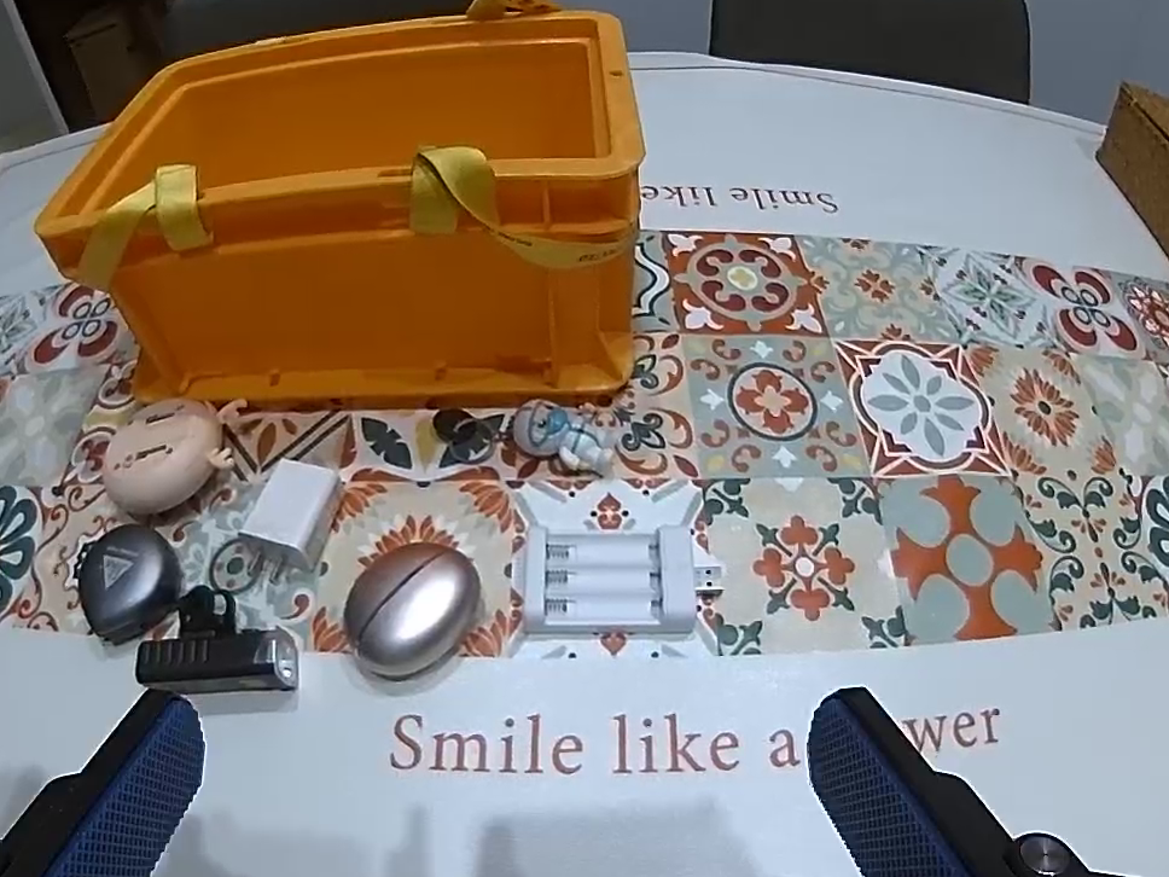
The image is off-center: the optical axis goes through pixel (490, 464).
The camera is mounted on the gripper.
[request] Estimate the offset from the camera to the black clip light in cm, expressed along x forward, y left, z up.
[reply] [29.9, 12.4, -7.3]
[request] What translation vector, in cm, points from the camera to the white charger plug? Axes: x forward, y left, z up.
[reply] [34.3, 10.2, -1.3]
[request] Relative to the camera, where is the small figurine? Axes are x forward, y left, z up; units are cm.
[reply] [36.0, -2.9, 2.6]
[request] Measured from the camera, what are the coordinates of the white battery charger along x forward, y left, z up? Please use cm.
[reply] [32.9, -4.6, -4.1]
